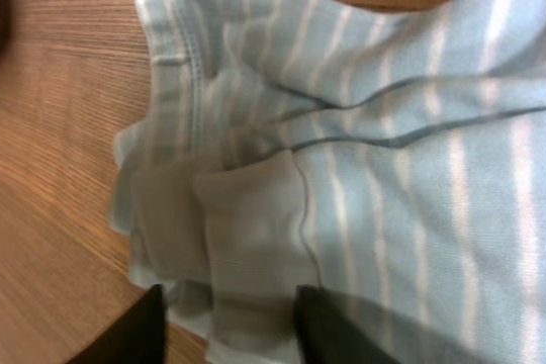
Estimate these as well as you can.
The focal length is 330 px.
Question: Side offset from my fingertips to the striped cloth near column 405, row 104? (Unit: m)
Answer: I'd say 0.038 m right.

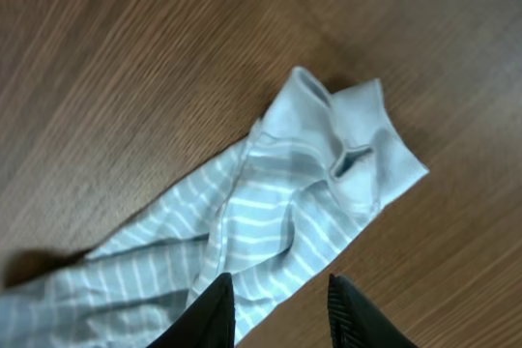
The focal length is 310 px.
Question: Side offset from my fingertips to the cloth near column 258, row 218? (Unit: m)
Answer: I'd say 0.017 m left.

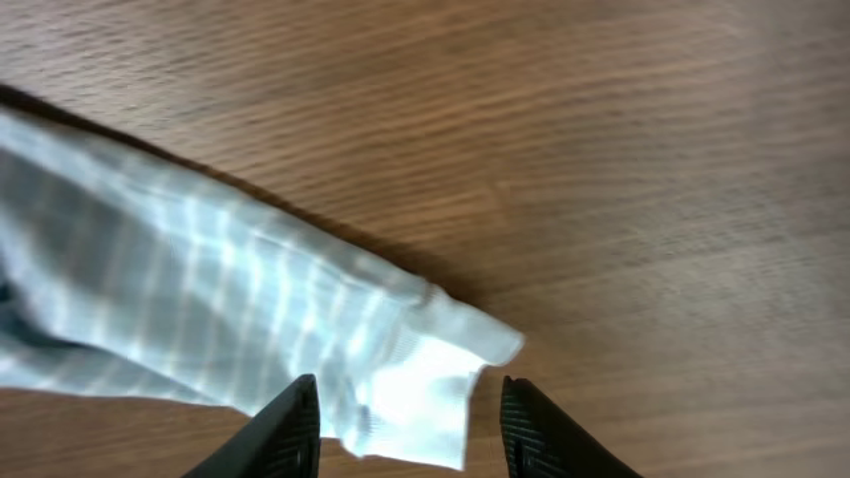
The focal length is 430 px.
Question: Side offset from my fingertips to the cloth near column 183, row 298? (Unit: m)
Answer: I'd say 0.075 m left.

